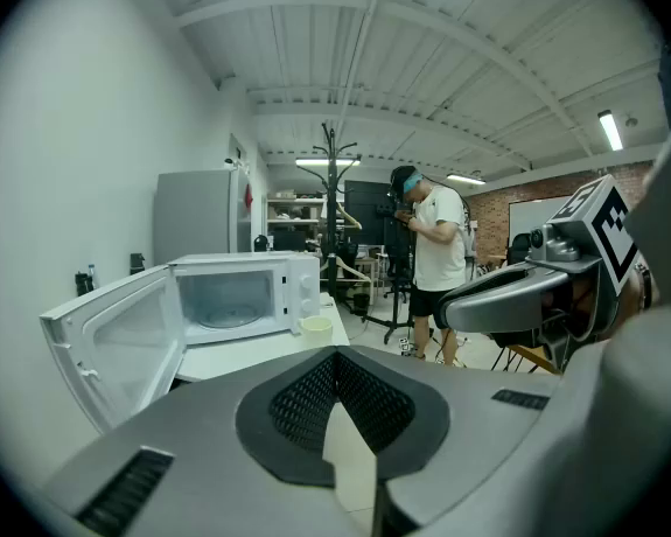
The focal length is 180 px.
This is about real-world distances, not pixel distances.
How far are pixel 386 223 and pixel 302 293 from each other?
1.538 metres

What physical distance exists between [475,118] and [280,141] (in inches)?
132.09

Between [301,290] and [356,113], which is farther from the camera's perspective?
[356,113]

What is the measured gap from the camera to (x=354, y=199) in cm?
177.7

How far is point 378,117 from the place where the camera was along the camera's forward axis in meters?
1.891

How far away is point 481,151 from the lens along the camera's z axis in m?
2.470

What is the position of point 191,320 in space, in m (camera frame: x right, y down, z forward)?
(-0.477, 0.183, 0.485)

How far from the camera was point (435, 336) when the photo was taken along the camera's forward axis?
1.786 m

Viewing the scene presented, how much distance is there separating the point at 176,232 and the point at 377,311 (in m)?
2.479

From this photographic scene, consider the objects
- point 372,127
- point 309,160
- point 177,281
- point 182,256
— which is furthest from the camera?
point 309,160

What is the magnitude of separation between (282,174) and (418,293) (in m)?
3.811

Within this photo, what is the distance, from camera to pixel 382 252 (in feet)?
11.780

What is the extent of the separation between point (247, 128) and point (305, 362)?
8.584 feet

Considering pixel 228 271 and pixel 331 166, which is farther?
pixel 331 166

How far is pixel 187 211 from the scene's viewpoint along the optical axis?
0.812 metres

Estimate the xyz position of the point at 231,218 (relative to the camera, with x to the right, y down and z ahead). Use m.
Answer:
(-0.600, -0.278, 0.900)

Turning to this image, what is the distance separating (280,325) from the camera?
54.9 cm

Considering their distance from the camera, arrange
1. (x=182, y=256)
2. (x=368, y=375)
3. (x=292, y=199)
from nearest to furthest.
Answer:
(x=368, y=375) < (x=182, y=256) < (x=292, y=199)

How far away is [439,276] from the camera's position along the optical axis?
3.134ft

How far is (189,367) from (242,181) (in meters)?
1.030

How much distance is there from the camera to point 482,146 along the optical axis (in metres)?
2.143

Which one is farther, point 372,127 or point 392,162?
point 392,162

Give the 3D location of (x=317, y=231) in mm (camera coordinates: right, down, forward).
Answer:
(-342, -715, 3339)
